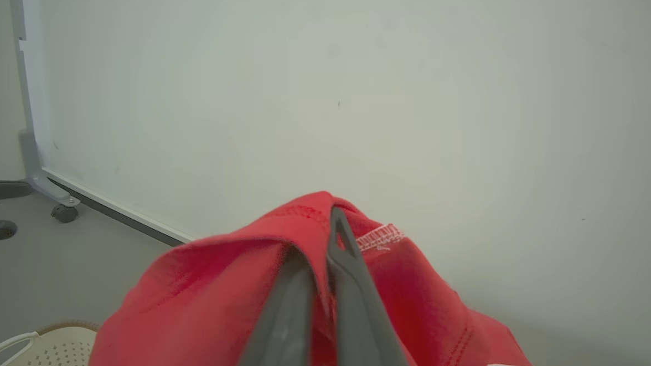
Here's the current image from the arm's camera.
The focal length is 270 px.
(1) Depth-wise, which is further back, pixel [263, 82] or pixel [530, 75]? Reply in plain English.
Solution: Pixel [263, 82], by depth.
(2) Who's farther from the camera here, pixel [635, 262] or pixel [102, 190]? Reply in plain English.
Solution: It's pixel [102, 190].
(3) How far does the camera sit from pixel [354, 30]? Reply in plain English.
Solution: 21.5 inches or so.
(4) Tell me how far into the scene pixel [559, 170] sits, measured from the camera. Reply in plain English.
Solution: Around 19.9 inches.
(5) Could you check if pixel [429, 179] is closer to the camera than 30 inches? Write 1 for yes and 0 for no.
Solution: 1
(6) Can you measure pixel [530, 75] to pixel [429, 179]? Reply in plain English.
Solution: They're about 10.1 inches apart.
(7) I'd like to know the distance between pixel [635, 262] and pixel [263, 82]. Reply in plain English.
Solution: It comes to 35.5 inches.
